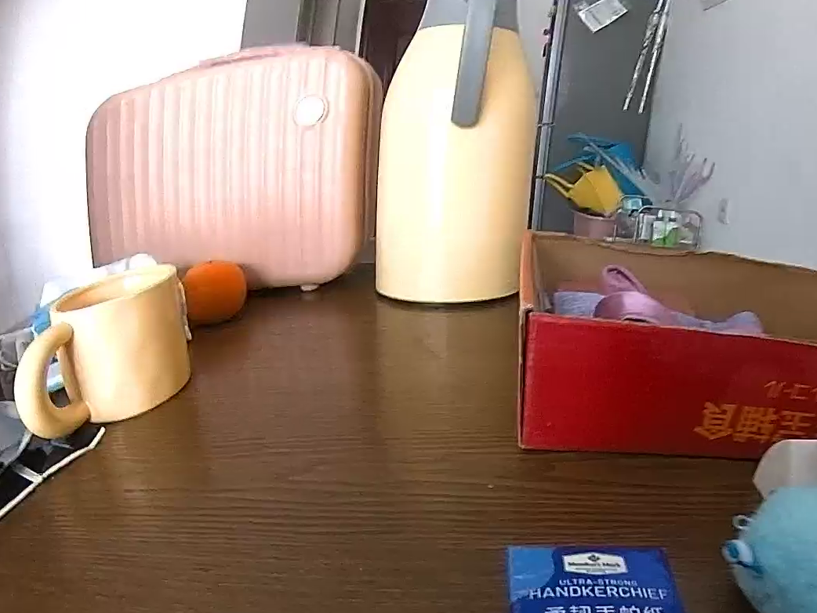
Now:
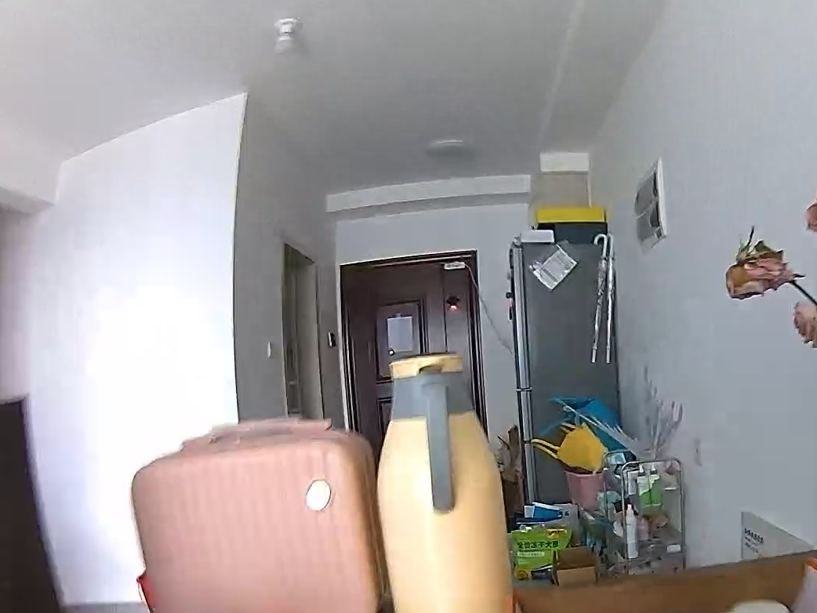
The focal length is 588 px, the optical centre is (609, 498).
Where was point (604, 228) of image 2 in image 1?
out of view
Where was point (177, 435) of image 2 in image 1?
hidden
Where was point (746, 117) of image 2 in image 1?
out of view
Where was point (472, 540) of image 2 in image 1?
[491, 169]
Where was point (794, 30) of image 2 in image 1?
out of view
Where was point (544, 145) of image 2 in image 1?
out of view
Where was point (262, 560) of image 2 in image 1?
[226, 191]
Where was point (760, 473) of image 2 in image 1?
[790, 240]
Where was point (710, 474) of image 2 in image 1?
[733, 234]
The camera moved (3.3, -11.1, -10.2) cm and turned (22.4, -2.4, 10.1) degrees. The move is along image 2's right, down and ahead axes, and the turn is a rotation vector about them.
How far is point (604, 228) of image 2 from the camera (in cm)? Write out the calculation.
In image 1: out of view, so can't triangulate
Estimated depth ~ 310.3 cm
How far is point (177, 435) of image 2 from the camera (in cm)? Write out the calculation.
In image 1: hidden, so can't triangulate
Estimated depth ~ 226.8 cm
